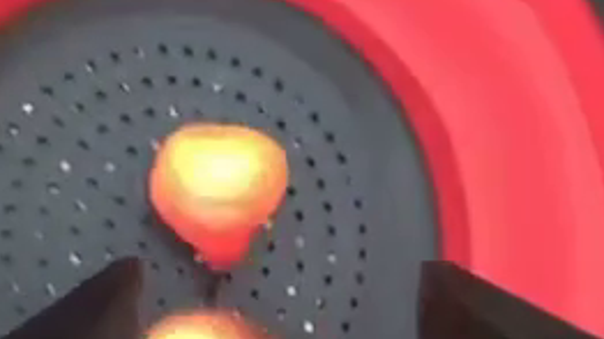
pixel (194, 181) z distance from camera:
17.1 cm
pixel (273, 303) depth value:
19.1 cm
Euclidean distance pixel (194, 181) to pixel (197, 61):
3.9 cm
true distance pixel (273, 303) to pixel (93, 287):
10.2 cm
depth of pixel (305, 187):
19.8 cm
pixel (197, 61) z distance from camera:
19.4 cm
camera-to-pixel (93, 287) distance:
9.2 cm
